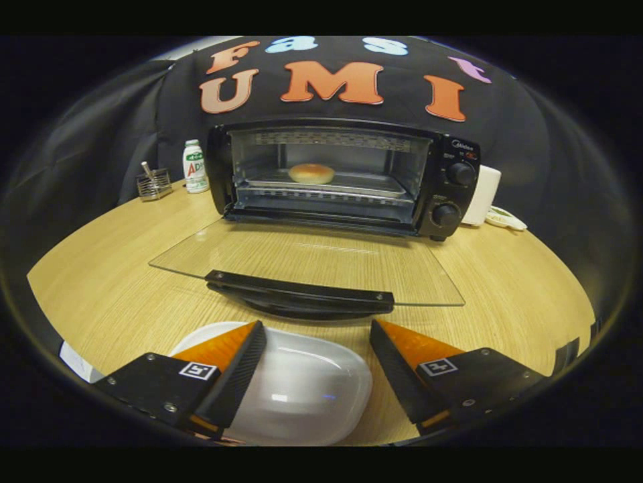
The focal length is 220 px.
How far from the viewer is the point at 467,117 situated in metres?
0.58

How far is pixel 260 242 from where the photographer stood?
12.39 inches

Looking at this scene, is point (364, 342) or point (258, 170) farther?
point (258, 170)

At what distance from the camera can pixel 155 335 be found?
0.482 ft

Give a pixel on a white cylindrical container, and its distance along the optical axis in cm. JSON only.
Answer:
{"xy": [483, 194], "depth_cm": 33.9}

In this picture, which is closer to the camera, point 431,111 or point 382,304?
point 382,304

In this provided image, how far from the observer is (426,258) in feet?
0.92

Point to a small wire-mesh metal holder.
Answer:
(153,185)

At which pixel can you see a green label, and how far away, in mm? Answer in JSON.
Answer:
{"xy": [193, 166], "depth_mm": 555}

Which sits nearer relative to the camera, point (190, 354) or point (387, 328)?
point (190, 354)

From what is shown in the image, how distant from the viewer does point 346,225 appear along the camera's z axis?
1.065 ft

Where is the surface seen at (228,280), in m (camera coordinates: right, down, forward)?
(-0.076, 0.036, 0.166)

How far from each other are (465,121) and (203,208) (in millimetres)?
982

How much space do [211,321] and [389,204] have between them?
11.31 inches

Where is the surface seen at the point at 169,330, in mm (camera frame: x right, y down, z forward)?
(-147, 97, 157)

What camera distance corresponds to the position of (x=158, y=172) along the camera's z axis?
53.8 centimetres

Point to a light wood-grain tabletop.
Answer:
(102, 296)

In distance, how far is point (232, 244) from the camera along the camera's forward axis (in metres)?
0.31

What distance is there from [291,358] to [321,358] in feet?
0.07

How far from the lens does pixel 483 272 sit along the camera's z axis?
25.3 cm

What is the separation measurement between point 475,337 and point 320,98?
3.050 feet
